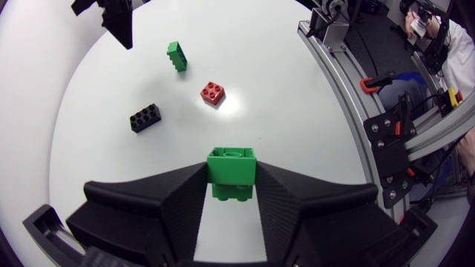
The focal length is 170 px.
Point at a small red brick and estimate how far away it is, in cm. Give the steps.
Pixel: (213, 93)
Edge pixels: (204, 86), (220, 99)
Span in pixels = sqrt((220 - 204)^2 + (99 - 86)^2) = 21 px
Actual span ≈ 3.9 cm
Depth = focal length * actual span / span in pixels = 170 * 3.9 / 21 = 31.6 cm
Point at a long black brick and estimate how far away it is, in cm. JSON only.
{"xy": [145, 117], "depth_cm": 29.6}
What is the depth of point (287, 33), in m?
0.364
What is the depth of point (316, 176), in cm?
23.2
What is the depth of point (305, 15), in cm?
39.4
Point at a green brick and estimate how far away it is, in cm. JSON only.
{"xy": [231, 170], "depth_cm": 10.4}
